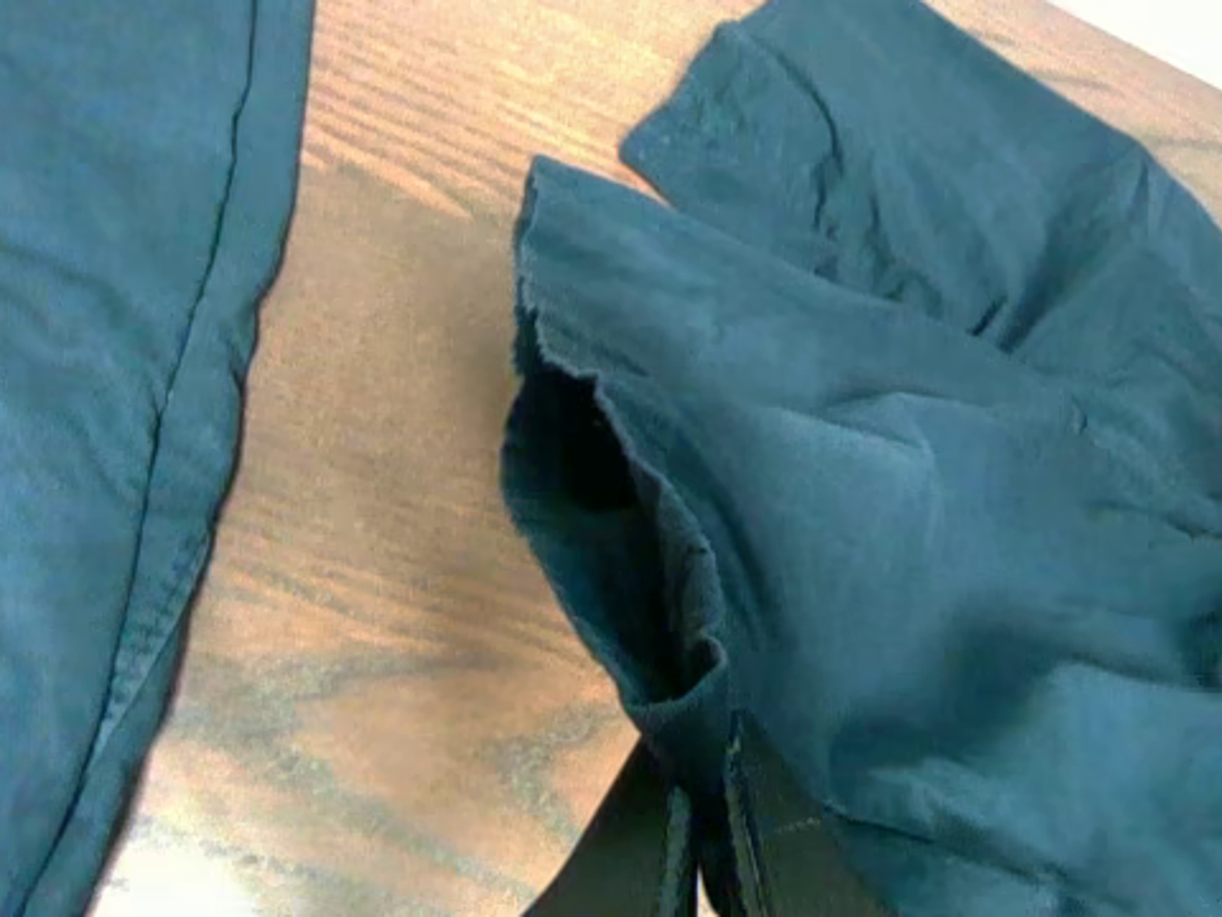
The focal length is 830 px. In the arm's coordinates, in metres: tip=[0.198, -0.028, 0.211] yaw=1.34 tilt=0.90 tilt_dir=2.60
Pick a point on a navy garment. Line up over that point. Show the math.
Navy garment: at (92, 118)
Going straight down, the gripper lands at: (472, 781)
Error right in the picture ≈ -0.168 m
Error up in the picture ≈ 0.232 m
Picture right, in the arm's axes = (cos(yaw), sin(yaw)) = (cos(1.34), sin(1.34)) = (0.229, 0.973)
Picture up, in the arm's axes = (-sin(yaw), cos(yaw)) = (-0.973, 0.229)
Move = error right × picture right + error up × picture up = -0.168 × (0.229, 0.973) + 0.232 × (-0.973, 0.229) = (-0.264, -0.110) m
New position = tip + move = (0.198, -0.028) + (-0.264, -0.110) = (-0.066, -0.138) m
Distance to move = √((-0.264)² + (-0.110)²) = 0.286 m
Lined up before the move (within 0.02 m)? 0.286 ≥ 0.02, so no
